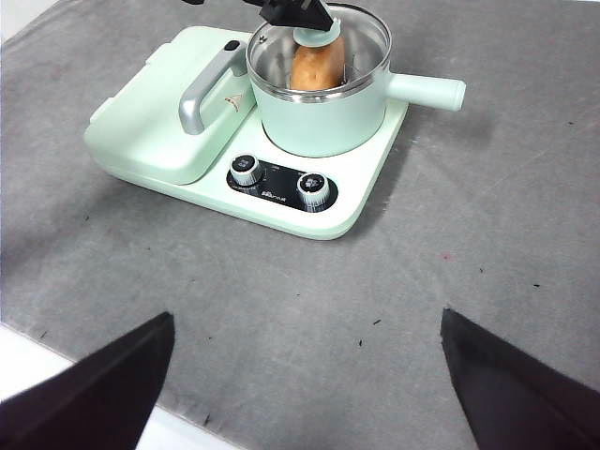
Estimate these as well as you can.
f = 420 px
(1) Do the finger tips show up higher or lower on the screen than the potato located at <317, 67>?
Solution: Lower.
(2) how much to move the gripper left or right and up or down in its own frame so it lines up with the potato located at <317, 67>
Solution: Right 0.01 m, up 0.06 m.
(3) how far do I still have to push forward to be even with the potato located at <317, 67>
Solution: 0.38 m.
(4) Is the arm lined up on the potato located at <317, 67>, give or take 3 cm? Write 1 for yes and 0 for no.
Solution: 0
